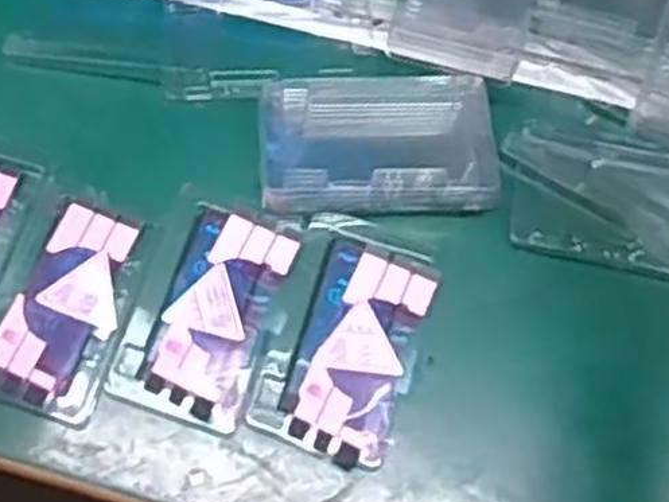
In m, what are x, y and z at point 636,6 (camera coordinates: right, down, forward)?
(0.184, -0.151, 0.591)

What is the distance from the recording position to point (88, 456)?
0.493 metres

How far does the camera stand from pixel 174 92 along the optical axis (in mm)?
564

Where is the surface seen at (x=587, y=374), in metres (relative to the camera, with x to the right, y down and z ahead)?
(0.142, 0.069, 0.563)

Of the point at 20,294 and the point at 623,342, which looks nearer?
the point at 20,294

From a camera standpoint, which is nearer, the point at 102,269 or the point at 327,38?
the point at 102,269

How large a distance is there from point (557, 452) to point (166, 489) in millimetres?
218

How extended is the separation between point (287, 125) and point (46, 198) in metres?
0.145

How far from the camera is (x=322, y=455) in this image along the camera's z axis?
1.649 feet

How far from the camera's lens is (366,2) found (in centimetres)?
59.3

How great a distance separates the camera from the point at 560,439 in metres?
0.558

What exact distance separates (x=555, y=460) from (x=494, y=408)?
4.6 centimetres

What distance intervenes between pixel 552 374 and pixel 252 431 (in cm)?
17.6

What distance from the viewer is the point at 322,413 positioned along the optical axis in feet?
1.644

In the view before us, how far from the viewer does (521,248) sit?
546mm

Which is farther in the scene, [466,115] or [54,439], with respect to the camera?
[466,115]

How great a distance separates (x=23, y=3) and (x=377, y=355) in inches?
12.78

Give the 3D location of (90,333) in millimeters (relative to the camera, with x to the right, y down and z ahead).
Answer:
(-131, 44, 503)

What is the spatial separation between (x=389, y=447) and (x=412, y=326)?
65 mm

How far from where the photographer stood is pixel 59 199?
20.67 inches

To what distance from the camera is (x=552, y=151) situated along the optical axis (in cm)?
57.3
